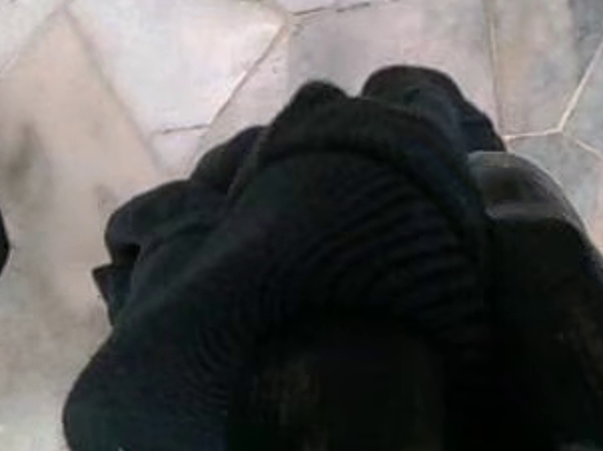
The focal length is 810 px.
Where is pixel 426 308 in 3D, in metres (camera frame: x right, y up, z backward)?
(0.009, -0.006, -0.061)

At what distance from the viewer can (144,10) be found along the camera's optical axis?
0.66 meters

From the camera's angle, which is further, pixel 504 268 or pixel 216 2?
pixel 216 2

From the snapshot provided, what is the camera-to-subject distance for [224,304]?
6.5 cm

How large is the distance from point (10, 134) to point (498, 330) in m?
0.65

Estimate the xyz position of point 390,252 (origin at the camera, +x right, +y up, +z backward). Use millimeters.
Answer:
(7, -2, -61)

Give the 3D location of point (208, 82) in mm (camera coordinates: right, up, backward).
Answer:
(-77, 118, -662)

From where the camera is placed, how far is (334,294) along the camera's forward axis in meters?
0.06

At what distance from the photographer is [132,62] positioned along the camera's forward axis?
660 millimetres

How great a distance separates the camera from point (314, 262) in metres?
0.06

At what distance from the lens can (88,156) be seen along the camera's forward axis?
2.150 feet

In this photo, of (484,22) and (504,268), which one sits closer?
(504,268)

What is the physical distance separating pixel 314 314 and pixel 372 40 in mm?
631

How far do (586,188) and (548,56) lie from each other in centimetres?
11.6

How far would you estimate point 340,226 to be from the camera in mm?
61

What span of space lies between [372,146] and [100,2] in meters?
0.65

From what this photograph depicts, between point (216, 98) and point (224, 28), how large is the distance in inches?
2.33

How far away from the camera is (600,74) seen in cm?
68.3

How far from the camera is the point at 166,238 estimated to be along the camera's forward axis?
0.313 ft

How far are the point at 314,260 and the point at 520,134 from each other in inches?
25.39
